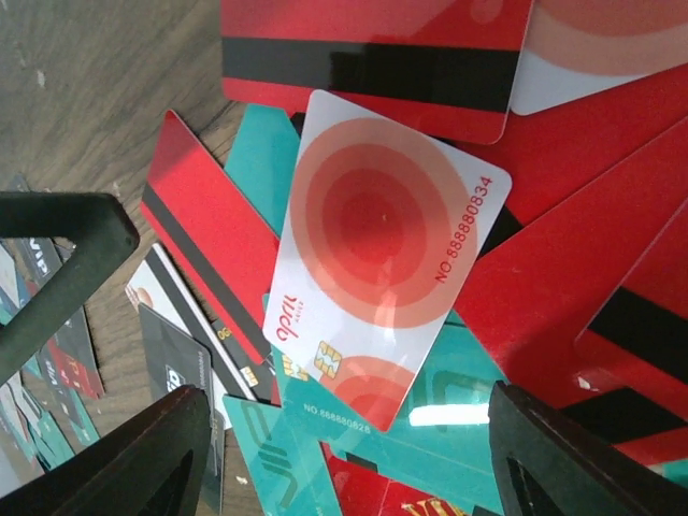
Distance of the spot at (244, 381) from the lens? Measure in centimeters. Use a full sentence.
The camera is separated from the spot at (244, 381) by 17.3 cm.
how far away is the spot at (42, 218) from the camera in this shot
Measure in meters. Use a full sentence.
The spot at (42, 218) appears at a camera distance of 0.097 m.
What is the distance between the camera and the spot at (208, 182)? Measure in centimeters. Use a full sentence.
The distance between the lens and the spot at (208, 182) is 14.6 cm.
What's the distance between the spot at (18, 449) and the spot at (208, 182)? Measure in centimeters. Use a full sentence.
The direct distance between the spot at (18, 449) and the spot at (208, 182) works out to 61.1 cm.
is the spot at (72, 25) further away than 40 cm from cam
no
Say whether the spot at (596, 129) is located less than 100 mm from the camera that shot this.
yes
